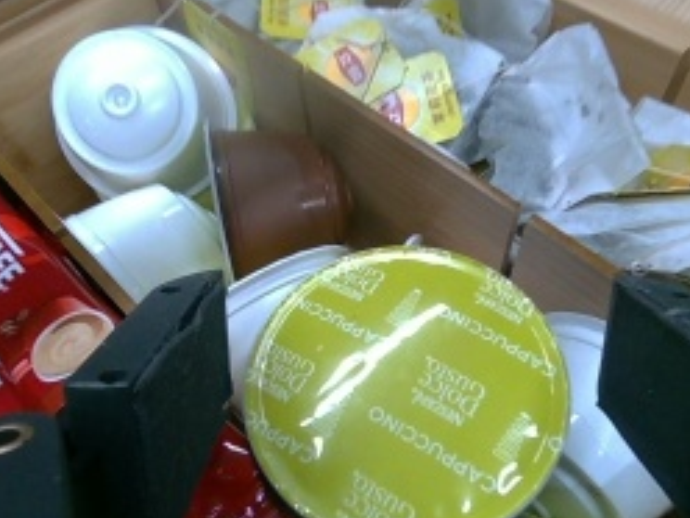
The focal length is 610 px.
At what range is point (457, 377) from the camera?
97 mm

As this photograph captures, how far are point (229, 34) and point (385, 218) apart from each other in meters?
0.068

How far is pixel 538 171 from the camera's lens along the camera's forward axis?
0.144 metres

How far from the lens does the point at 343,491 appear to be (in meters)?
0.088

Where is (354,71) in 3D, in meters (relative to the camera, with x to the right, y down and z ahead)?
(0.003, -0.055, 0.178)

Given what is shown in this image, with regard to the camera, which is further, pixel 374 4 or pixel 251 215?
pixel 374 4

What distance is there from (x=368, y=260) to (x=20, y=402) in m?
0.069

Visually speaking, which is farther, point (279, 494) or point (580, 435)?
point (580, 435)

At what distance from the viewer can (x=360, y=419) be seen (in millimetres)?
94

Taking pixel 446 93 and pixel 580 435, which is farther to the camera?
pixel 446 93

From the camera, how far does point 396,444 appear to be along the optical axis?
9.1 centimetres

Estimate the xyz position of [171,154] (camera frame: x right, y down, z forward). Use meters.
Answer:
(-0.046, -0.028, 0.162)

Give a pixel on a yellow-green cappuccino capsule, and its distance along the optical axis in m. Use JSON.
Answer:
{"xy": [407, 396], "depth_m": 0.095}

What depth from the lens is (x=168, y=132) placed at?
15.9cm

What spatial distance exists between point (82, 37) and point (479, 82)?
11.6cm

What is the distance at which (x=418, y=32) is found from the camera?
17.8 centimetres

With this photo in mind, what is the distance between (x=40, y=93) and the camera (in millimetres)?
177

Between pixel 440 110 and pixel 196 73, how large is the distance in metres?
0.069

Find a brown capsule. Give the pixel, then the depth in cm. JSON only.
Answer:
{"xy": [282, 196], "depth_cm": 14.9}
